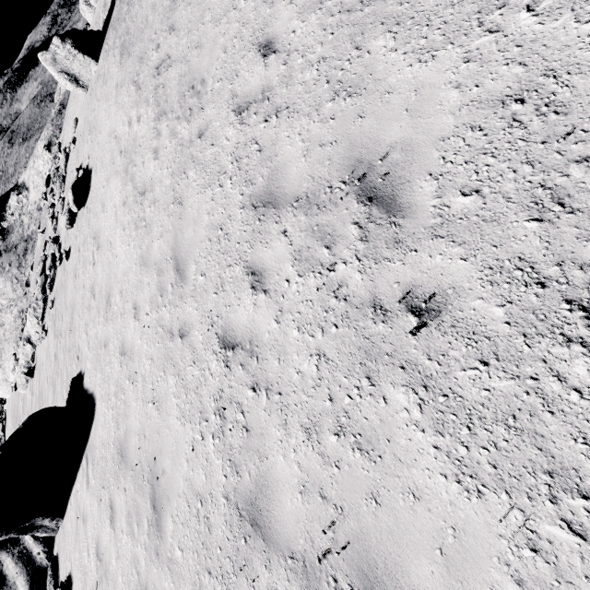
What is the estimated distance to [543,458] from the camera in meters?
2.09

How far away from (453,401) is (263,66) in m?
5.86

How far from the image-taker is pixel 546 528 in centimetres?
202

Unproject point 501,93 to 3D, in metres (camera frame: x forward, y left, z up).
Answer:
(2.70, -1.88, 1.84)

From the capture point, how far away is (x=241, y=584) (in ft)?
11.4

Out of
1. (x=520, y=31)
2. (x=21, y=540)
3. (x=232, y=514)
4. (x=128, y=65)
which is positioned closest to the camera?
(x=520, y=31)

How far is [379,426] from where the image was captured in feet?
9.27

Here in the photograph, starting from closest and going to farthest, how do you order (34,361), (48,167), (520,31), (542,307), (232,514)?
1. (542,307)
2. (520,31)
3. (232,514)
4. (34,361)
5. (48,167)

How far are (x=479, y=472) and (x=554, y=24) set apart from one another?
3.79 metres

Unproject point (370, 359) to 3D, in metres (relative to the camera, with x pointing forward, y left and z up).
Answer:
(3.00, -0.76, -0.65)

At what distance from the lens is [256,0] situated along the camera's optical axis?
5703 mm

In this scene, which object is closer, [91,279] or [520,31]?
[520,31]

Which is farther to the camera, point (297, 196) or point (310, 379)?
point (297, 196)

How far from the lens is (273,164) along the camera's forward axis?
449 cm

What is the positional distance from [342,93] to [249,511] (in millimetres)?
5431

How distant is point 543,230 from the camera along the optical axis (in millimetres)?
2322

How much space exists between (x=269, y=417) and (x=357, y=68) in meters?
4.58

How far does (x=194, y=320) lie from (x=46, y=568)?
10.2m

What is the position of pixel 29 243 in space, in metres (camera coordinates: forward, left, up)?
(26.20, 23.54, 4.54)

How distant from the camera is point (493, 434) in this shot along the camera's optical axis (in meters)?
2.28

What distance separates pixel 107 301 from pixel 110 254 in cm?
153

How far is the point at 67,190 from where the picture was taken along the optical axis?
16.9m

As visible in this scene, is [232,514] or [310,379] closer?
[310,379]
